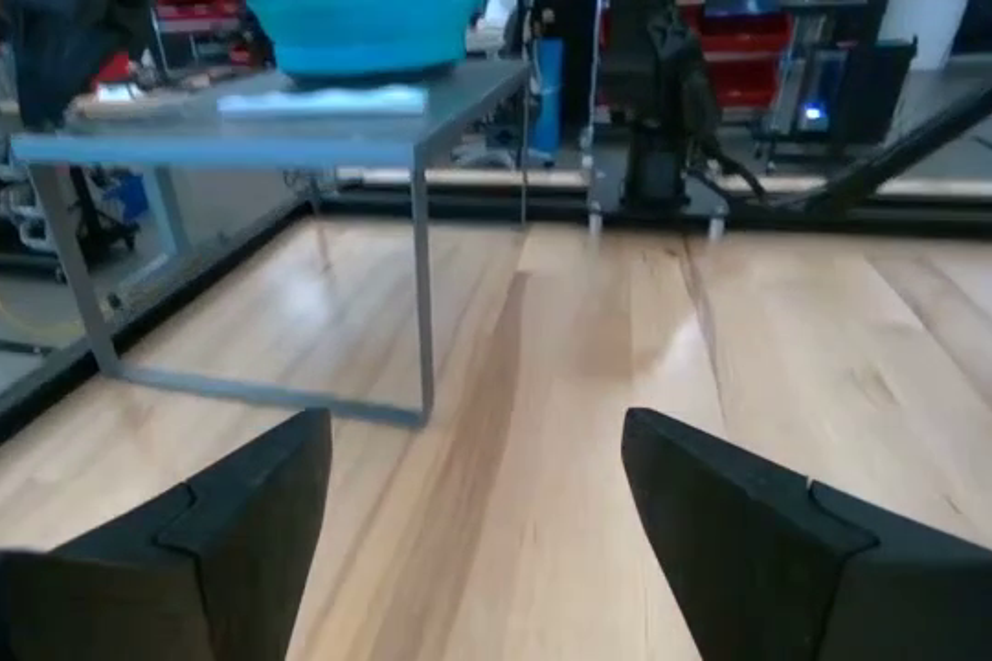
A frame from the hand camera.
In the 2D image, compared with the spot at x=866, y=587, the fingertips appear higher.
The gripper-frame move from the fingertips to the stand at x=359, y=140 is 41 millimetres left, 47 millimetres up and 177 millimetres forward.
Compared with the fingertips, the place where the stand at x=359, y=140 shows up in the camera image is higher.
